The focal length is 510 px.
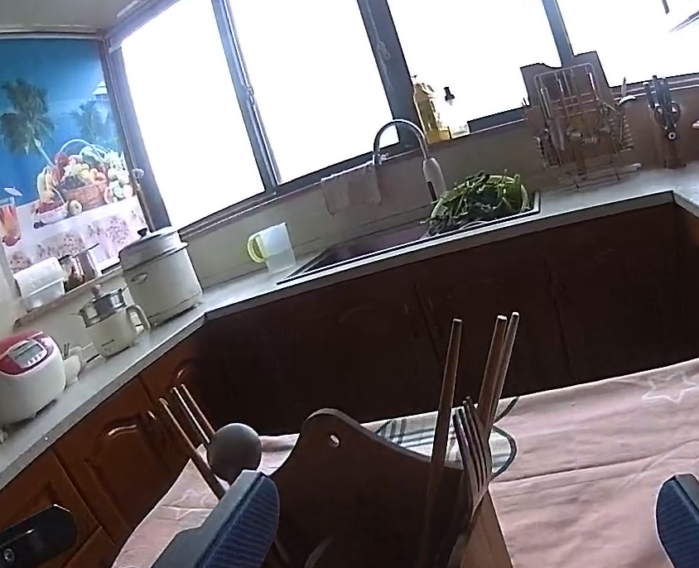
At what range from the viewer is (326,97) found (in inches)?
82.22

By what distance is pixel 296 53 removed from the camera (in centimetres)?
207.8

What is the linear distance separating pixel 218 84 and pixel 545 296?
1790 millimetres

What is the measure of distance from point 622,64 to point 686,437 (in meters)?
1.750

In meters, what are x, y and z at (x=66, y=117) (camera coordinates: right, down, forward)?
(-1.356, -0.782, 2.035)

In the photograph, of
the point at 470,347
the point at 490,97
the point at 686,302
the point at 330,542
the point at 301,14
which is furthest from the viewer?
the point at 301,14

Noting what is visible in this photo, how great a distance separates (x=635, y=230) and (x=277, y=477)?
1133mm

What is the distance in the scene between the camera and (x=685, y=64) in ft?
4.904

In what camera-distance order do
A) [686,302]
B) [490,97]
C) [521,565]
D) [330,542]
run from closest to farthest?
[330,542] → [521,565] → [686,302] → [490,97]

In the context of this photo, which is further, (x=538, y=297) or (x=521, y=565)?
(x=538, y=297)

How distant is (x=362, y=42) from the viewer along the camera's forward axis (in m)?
1.964

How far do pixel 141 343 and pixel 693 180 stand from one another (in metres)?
1.693

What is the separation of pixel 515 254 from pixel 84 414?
1169 mm

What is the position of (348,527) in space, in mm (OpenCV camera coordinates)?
(-5, 121, 236)

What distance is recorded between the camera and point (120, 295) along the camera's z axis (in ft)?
5.272

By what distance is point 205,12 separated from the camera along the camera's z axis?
2.139 metres

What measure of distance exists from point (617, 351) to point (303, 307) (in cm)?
89.3

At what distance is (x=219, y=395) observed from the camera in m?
1.603

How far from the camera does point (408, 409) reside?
1493 millimetres

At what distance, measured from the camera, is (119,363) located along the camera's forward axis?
1.387 metres

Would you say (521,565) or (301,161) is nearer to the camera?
(521,565)

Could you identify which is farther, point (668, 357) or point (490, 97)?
point (490, 97)

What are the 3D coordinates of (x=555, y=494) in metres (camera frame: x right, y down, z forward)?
(0.164, 0.173, 0.367)
